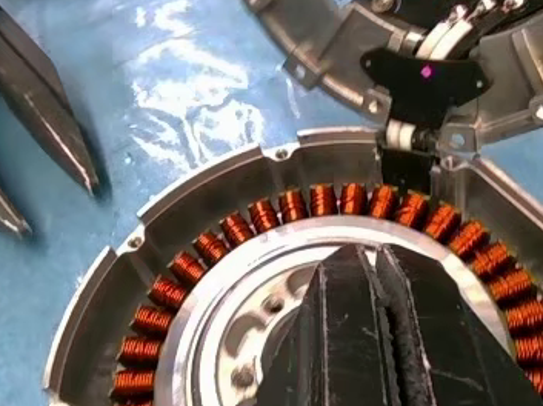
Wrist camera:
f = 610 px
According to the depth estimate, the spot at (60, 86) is 17 cm from the camera.
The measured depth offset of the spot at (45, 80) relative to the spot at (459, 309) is 10 cm.
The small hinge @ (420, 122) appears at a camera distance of 11 cm.
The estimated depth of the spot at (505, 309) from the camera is 11 cm.
